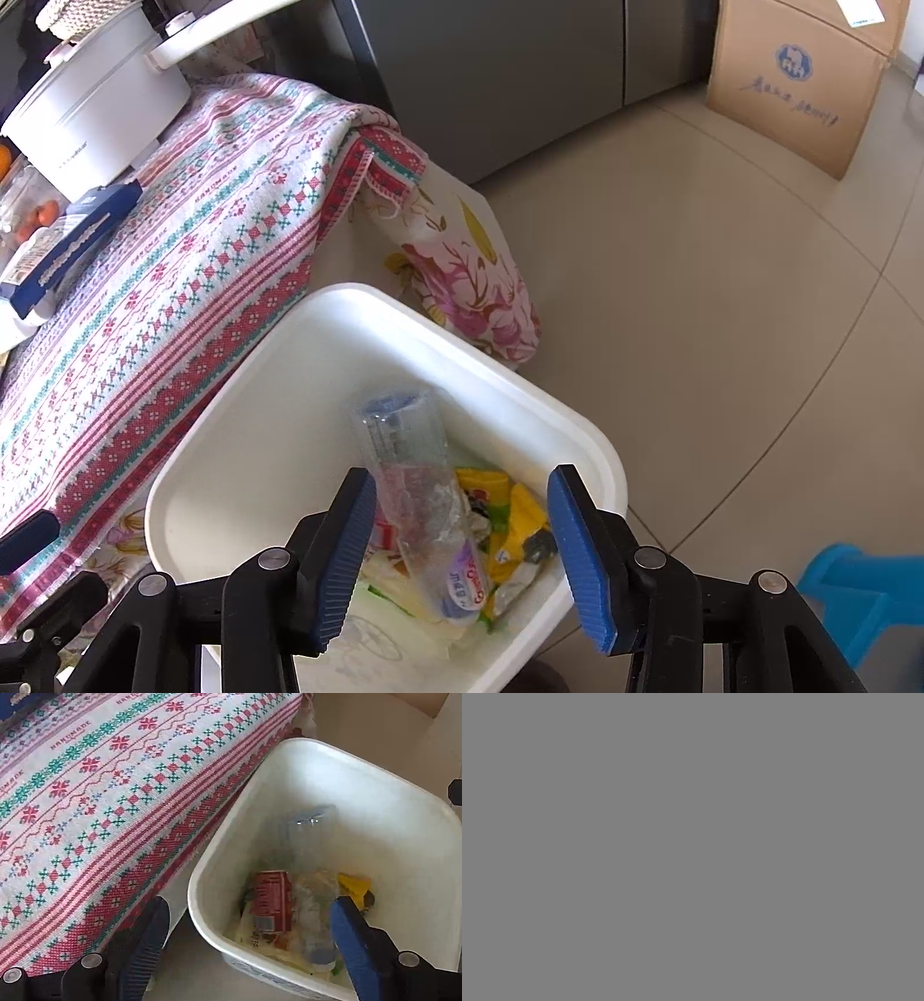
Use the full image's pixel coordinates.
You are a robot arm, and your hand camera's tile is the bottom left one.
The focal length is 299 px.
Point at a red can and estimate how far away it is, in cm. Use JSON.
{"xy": [272, 900], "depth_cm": 39.1}
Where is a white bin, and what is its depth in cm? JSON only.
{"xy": [423, 808], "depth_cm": 28.8}
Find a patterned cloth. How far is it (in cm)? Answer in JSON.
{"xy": [78, 790], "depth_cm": 17.9}
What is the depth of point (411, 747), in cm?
78.9
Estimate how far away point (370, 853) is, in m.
0.38
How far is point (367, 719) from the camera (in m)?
0.82
